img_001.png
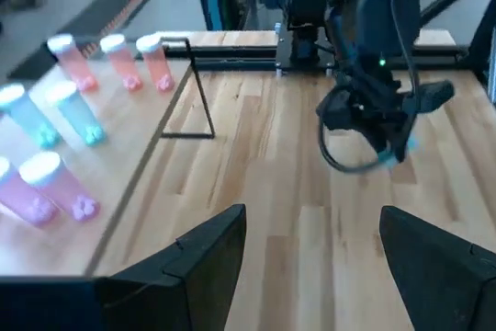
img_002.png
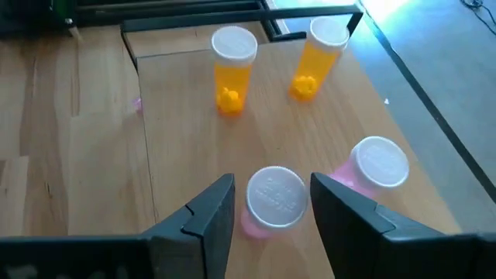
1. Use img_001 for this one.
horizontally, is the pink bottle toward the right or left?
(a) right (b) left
(b) left
